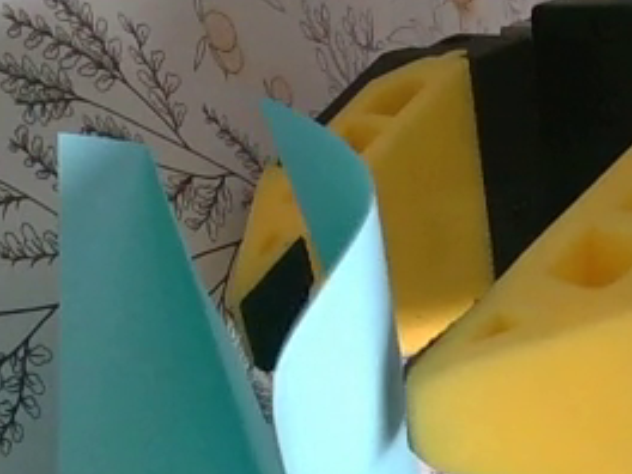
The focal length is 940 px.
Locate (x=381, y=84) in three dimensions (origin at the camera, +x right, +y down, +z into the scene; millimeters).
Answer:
(12, -28, 178)

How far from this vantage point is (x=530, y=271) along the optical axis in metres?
0.120

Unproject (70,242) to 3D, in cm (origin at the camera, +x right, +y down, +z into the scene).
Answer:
(-3.3, 0.1, 12.7)

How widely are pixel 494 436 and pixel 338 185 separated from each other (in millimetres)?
40

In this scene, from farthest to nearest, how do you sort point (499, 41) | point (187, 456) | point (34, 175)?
1. point (499, 41)
2. point (34, 175)
3. point (187, 456)

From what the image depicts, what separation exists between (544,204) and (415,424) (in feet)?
0.268

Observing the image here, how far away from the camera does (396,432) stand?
12.0 cm

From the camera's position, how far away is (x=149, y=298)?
0.128 m

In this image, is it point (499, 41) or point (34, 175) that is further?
point (499, 41)

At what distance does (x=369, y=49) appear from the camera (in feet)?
0.816

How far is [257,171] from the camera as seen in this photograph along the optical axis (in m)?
0.198

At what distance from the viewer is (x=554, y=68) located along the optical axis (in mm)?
179

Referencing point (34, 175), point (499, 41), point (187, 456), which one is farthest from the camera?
point (499, 41)

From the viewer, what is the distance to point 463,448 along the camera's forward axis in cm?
11.8

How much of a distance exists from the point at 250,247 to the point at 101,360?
40mm

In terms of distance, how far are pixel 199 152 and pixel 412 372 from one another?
0.273 ft

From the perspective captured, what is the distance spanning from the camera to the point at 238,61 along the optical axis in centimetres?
20.2

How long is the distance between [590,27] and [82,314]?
10.3 centimetres

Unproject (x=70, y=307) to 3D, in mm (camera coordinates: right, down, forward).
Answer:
(-33, 10, 125)

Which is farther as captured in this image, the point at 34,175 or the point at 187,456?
the point at 34,175

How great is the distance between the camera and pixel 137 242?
0.429 feet

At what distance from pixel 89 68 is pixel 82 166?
41mm
